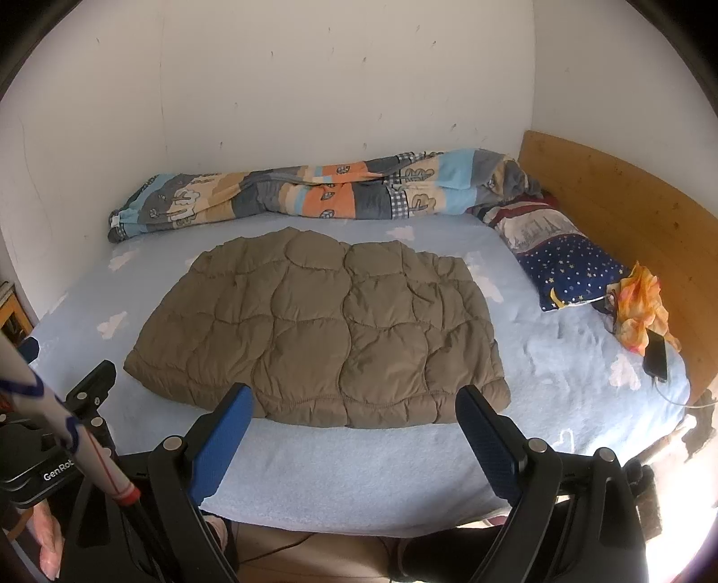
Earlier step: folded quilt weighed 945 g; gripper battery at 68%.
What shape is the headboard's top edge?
The headboard's top edge is curved.
what is distance of the bed seen at <359, 471> to the camera
Around 294 mm.
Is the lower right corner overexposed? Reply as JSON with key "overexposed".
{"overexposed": true}
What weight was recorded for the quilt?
The quilt's recorded weight was 945 g.
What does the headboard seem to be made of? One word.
Wood
